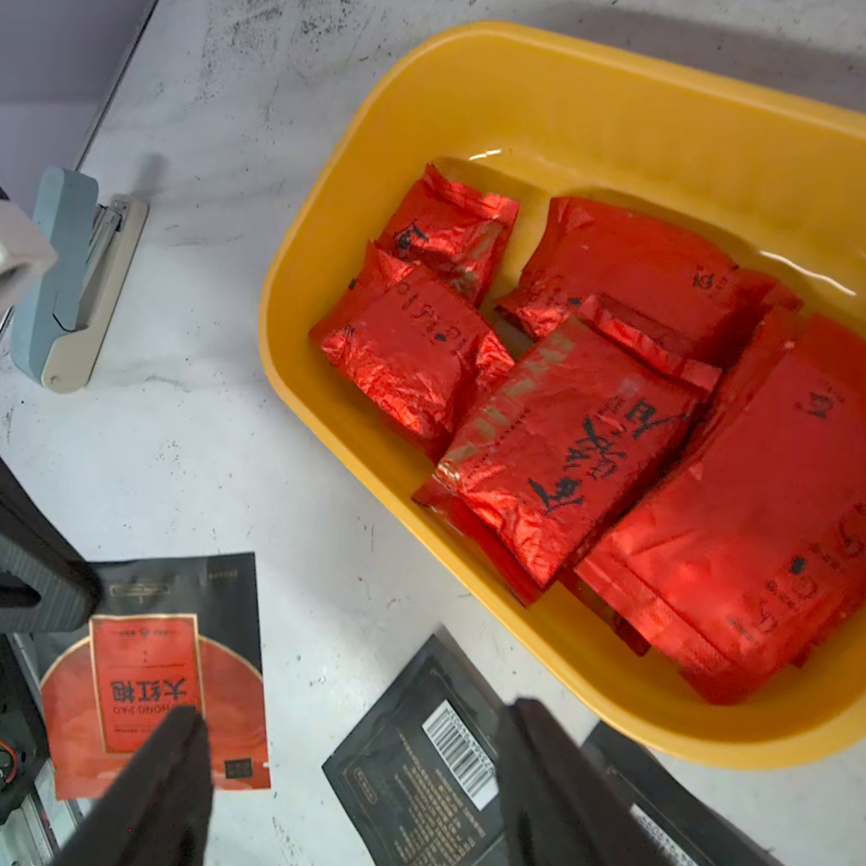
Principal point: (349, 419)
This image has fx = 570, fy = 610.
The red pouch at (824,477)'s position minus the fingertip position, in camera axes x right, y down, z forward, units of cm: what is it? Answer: (13.0, -3.3, 6.1)
